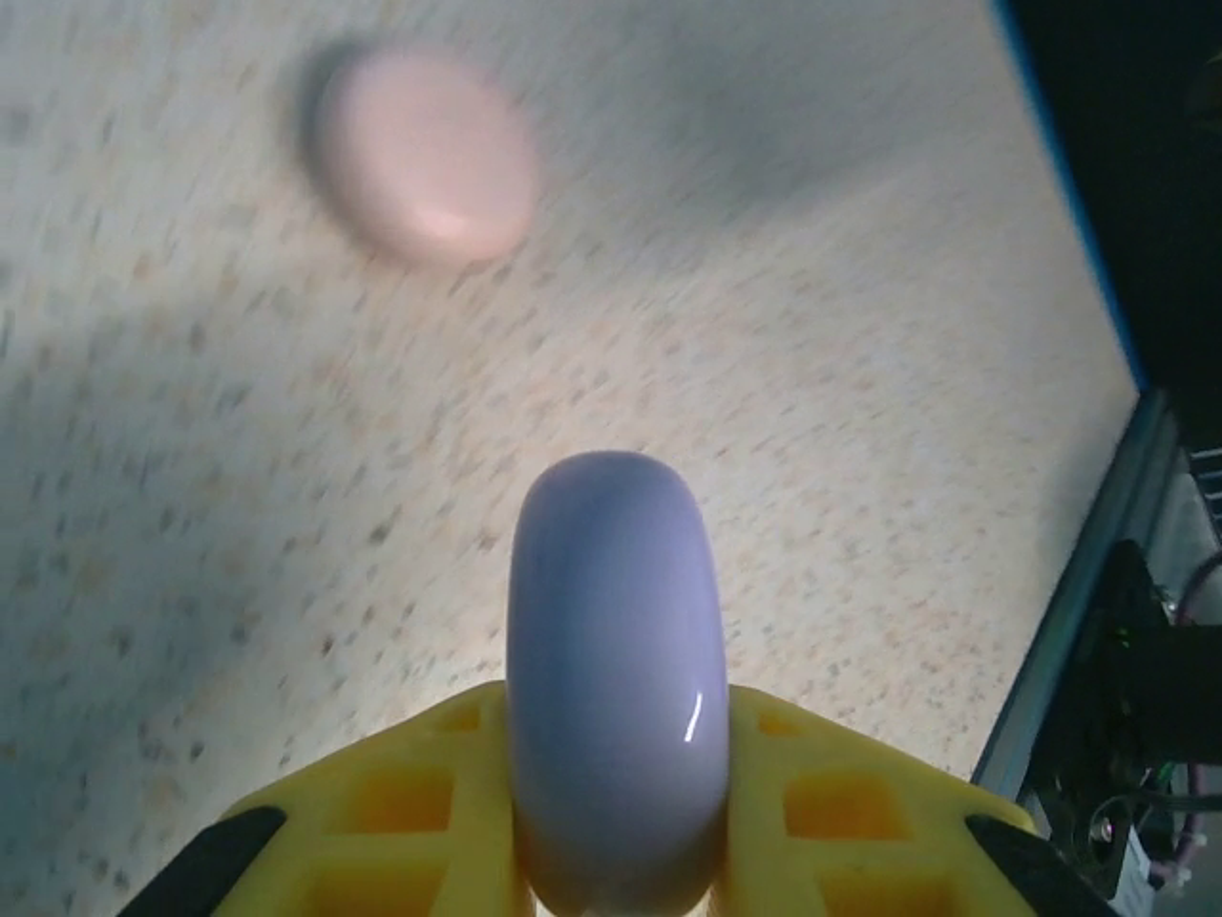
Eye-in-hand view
Is the 0.9 inches opening of the gripper too small for the pink case at 430,155? Return JSON.
Answer:
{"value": true}
Given that the pink case at 430,155 won't move, must the closed purple round case at 615,669 go left or right to reach it? Return JSON.
Answer:
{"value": "left"}
The pink case at 430,155 is staying where it is; to get the closed purple round case at 615,669 there, must it go farther from the camera or closer to it? Return JSON.
Answer:
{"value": "farther"}
Up or down in the image: which way must the pink case at 430,155 move to reach the closed purple round case at 615,669? Return JSON.
Answer:
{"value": "down"}
